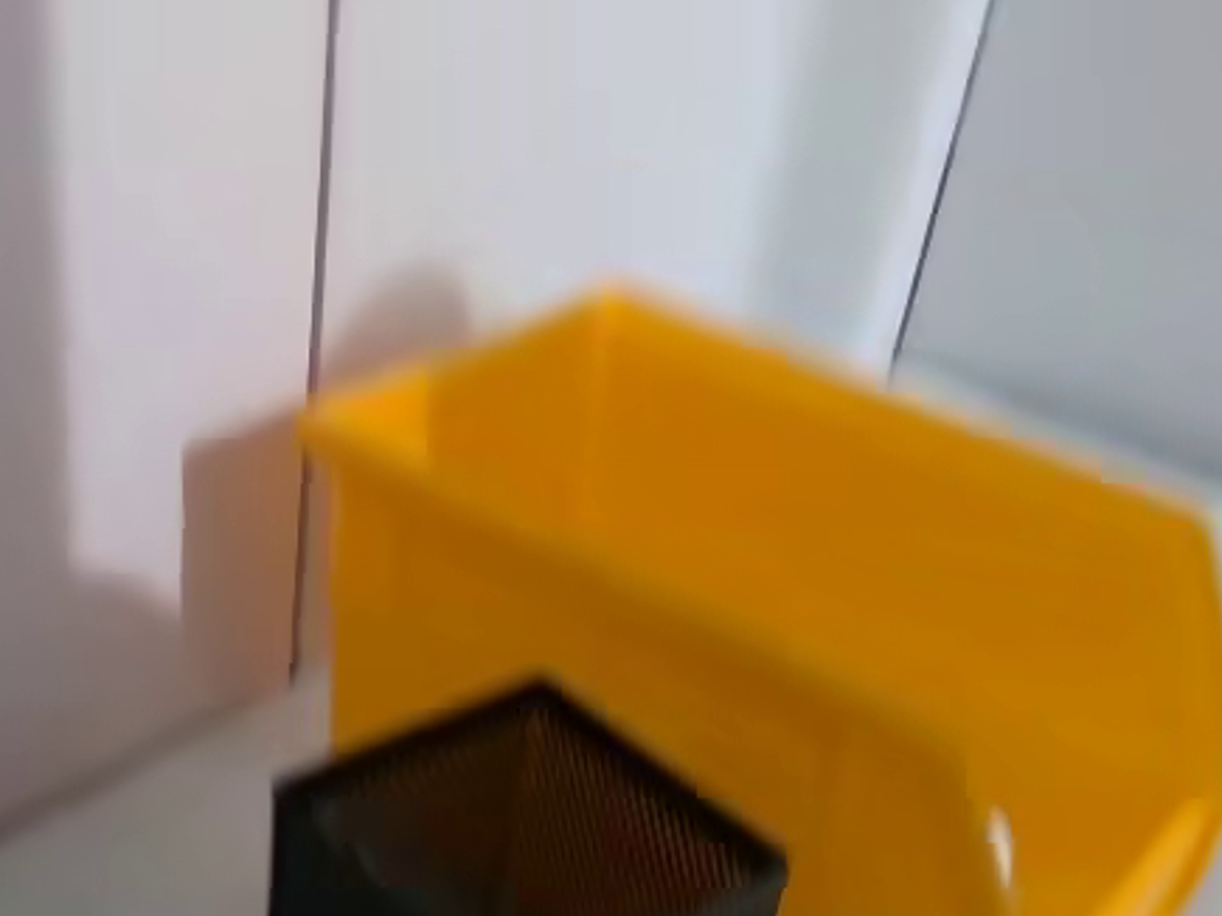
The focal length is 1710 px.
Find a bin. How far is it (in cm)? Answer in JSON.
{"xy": [917, 642], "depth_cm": 48.4}
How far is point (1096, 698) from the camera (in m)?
0.458
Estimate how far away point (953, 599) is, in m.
0.473
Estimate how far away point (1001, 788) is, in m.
0.460
